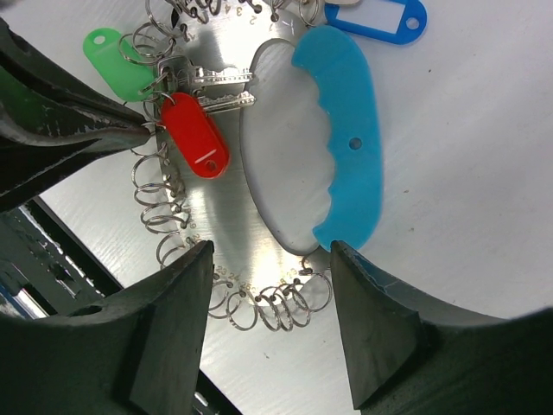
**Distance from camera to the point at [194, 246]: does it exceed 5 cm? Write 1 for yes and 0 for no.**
1

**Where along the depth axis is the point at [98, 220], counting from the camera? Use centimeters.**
about 21.5 cm

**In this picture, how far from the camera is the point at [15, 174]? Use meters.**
about 0.129 m

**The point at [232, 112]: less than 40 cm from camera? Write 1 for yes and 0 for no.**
1

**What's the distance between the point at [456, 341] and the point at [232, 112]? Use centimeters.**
about 16.1 cm

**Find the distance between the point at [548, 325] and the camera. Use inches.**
about 1.4 in

